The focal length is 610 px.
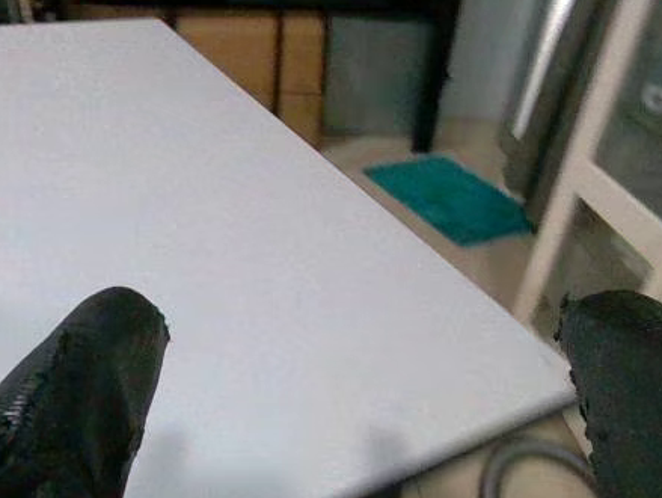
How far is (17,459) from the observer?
0.060m

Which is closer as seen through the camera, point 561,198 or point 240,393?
point 240,393

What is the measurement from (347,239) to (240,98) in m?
0.242

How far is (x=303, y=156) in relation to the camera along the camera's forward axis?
0.467 m

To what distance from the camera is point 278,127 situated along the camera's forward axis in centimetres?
50.9

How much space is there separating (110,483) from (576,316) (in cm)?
7.4

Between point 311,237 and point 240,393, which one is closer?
point 240,393

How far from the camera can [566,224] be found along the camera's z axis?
1.076m

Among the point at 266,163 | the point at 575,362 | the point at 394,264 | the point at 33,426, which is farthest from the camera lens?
the point at 266,163

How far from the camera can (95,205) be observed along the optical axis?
1.248ft

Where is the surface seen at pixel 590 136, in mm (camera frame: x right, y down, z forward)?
(416, -180, 990)

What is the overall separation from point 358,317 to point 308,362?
0.043 metres

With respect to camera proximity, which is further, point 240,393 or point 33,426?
point 240,393

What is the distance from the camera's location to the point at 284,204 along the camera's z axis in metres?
0.404

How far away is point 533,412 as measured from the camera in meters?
0.278

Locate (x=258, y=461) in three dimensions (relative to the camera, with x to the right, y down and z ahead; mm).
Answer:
(-29, 83, 237)

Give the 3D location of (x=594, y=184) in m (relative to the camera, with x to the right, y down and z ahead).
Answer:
(0.425, -0.103, 0.992)

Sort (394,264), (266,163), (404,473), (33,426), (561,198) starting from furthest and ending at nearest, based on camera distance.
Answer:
(561,198)
(266,163)
(394,264)
(404,473)
(33,426)

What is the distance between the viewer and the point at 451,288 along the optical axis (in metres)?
0.346

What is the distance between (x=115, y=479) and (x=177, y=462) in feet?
0.543

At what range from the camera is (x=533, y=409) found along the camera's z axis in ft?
0.912

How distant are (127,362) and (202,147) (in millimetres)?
397

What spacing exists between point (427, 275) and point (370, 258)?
0.035 meters
